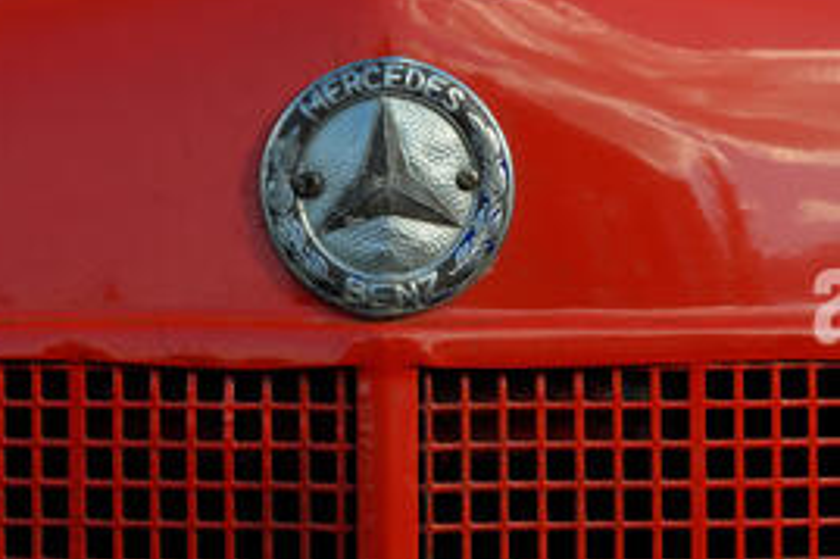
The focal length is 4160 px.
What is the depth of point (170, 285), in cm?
99.5
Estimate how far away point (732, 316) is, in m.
1.000
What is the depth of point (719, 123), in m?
1.003
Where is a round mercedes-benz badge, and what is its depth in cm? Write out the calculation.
Location: (388, 185)
Opposite edges: (388, 57), (388, 316)
Apparent span = 316 − 57 = 259 px
True span ≈ 6.2 cm
Distance from the camera = focal length × true span / apparent span = 4160 × 6.2 / 259 = 99.6 cm
